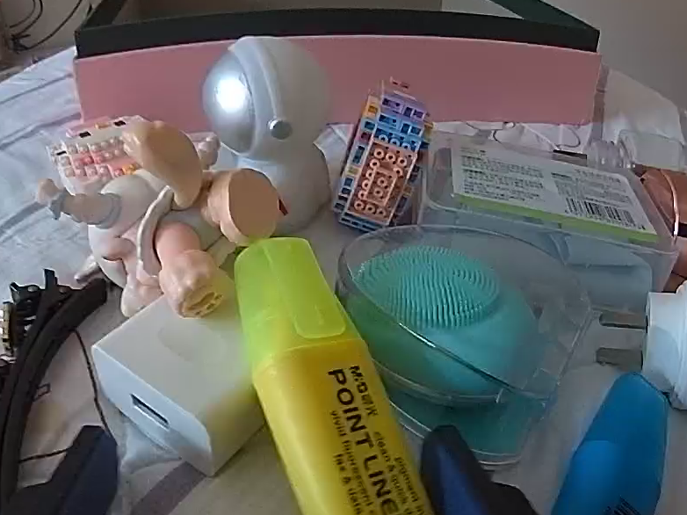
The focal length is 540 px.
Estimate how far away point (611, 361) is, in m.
0.14
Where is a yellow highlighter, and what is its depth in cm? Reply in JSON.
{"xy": [348, 460], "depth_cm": 9.6}
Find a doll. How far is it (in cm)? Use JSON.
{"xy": [172, 225], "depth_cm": 13.1}
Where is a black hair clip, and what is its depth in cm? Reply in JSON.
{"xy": [21, 373], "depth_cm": 13.3}
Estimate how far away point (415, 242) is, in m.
0.15
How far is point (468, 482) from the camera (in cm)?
8.8
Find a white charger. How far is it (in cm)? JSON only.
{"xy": [180, 381], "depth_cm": 11.6}
